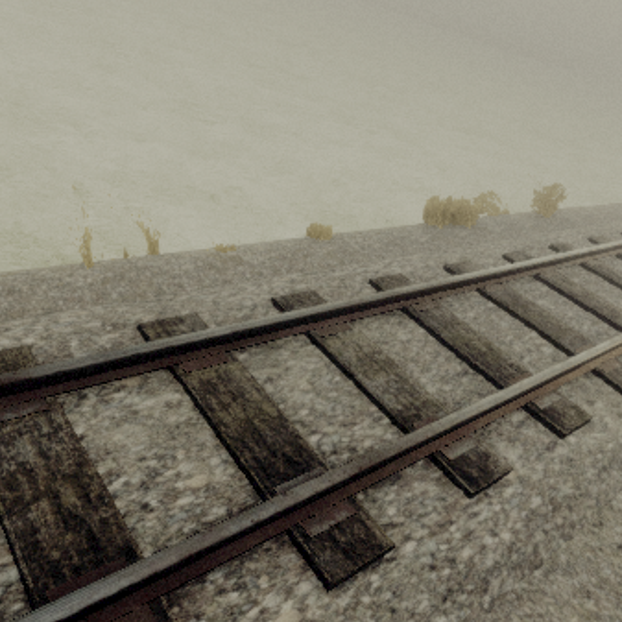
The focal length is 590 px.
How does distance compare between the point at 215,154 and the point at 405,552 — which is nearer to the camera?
the point at 405,552

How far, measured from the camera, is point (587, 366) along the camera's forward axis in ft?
21.0

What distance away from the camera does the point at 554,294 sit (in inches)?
315

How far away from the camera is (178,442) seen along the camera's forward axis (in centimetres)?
405

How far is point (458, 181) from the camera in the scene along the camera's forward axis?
15.9 m

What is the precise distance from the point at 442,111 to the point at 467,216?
53.2ft

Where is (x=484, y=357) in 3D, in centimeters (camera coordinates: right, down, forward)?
(171, 43, 600)

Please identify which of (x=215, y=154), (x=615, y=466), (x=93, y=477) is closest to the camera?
(x=93, y=477)

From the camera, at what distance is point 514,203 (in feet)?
51.3

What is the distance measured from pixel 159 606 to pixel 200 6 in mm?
30989

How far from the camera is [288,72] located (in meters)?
21.9

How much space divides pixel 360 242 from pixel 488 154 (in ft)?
45.0

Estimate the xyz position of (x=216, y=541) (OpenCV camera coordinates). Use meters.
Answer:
(-0.51, 1.21, 3.28)

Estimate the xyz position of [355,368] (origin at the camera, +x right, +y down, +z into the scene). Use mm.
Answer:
(376, 470, 5214)

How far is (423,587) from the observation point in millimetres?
3752

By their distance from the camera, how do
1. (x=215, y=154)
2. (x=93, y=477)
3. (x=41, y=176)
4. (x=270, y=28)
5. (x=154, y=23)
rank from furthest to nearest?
(x=270, y=28), (x=154, y=23), (x=215, y=154), (x=41, y=176), (x=93, y=477)

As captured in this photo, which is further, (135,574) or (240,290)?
(240,290)

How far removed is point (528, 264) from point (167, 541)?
6.15m

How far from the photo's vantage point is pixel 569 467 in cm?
509

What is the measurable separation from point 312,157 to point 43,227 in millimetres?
7613

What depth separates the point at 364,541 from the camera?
149 inches

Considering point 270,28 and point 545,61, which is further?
point 545,61

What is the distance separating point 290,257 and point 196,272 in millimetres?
1321
